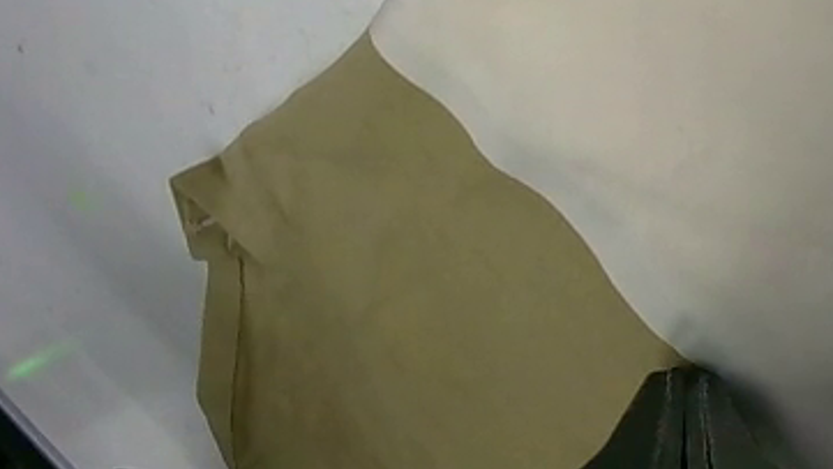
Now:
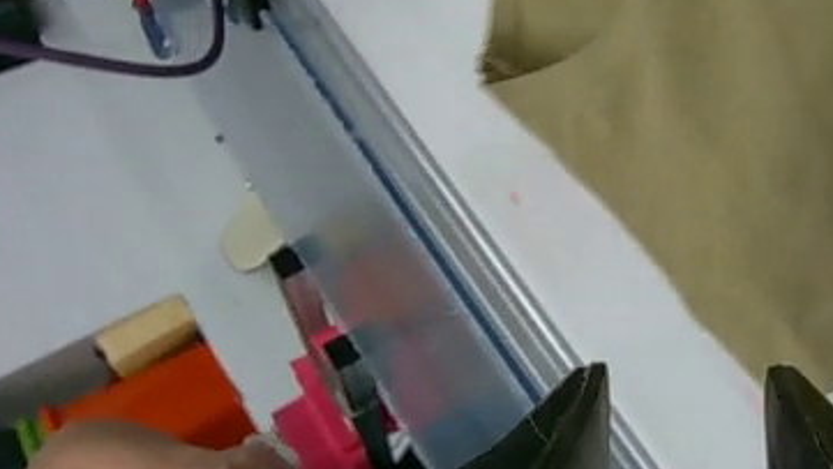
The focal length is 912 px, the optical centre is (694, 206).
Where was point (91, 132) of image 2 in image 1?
out of view
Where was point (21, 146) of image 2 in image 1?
out of view
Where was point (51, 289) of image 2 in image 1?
out of view
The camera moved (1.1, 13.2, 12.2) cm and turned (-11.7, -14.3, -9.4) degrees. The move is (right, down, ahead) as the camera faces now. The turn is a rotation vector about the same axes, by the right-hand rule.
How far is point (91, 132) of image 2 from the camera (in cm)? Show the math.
In image 1: out of view, so can't triangulate
Estimated depth ≈ 235.4 cm
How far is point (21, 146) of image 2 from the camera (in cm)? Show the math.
In image 1: out of view, so can't triangulate
Estimated depth ≈ 228.7 cm
